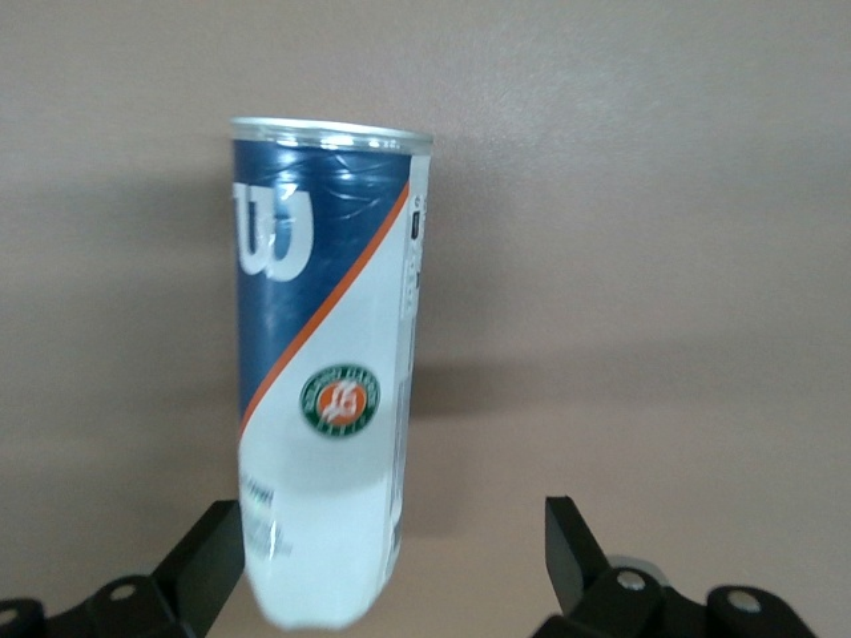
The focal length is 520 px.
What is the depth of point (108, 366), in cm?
25.5
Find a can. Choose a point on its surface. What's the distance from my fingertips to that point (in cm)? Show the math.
Where the fingertips would meet: pixel (394, 508), depth ~ 16.4 cm
Can: pixel (329, 193), depth ~ 16.4 cm
Forward = object depth - fingertip depth = 16.4 - 16.4 = 0.0 cm
Right of the fingertips ~ -2.1 cm
Down from the fingertips ~ -10.0 cm
Total distance = sqrt(forward**2 + right**2 + down**2) = sqrt(0.0**2 + (-2.1)**2 + (-10.0)**2) = 10.2 cm
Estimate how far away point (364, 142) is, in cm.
16.1
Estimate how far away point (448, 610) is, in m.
0.30
